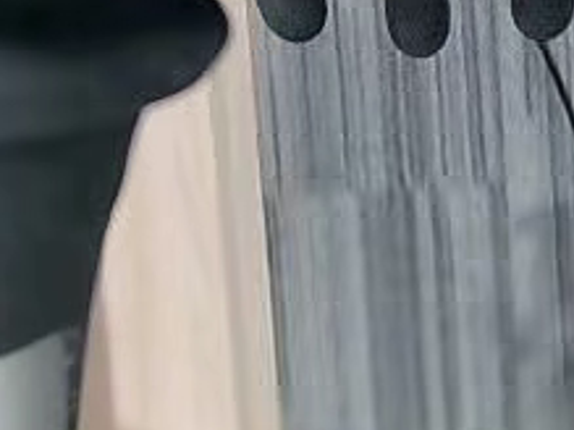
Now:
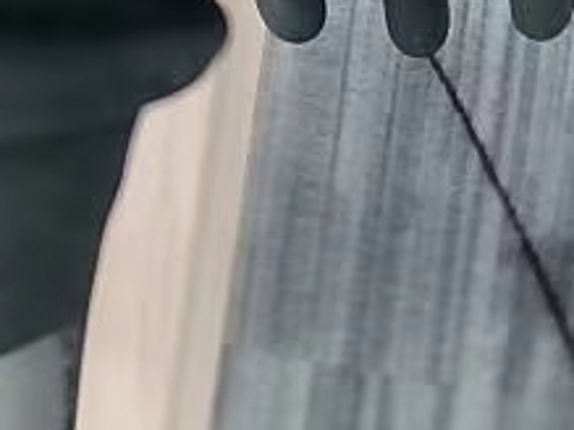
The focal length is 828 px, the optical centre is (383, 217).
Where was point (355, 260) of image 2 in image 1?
[377, 79]
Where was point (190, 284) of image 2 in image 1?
[215, 133]
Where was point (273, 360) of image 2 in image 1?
[317, 200]
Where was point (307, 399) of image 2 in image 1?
[360, 230]
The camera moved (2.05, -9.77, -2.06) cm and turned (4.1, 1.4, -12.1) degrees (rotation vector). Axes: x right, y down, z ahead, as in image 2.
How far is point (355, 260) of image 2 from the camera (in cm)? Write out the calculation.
Match in image 1: (377, 79)
Lens distortion: small
With the camera's turn undone = (377, 79) rotated by (-4.1, -1.4, 12.1) degrees = (380, 139)
Parallax in y = 139 − 260 = -121 px
Pixels from centre = 139 − 217 = -78 px
Depth = (focal length × move down − pixels from centre × move ahead) / parallax = (828 × (-9.77) − (-78) × (-2.06)) / (-121) = (-8089.56 − 160.68) / (-121) = -8250.24 / (-121) = 68.2 cm
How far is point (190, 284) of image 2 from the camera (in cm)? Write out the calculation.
Match in image 1: (215, 133)
Lens distortion: small
With the camera's turn undone = (215, 133) rotated by (-4.1, -1.4, 12.1) degrees = (210, 156)
Parallax in y = 156 − 284 = -128 px
Pixels from centre = 156 − 217 = -61 px
Depth = (focal length × move down − pixels from centre × move ahead) / parallax = (828 × (-9.77) − (-61) × (-2.06)) / (-128) = (-8089.56 − 125.66) / (-128) = -8215.22 / (-128) = 64.2 cm
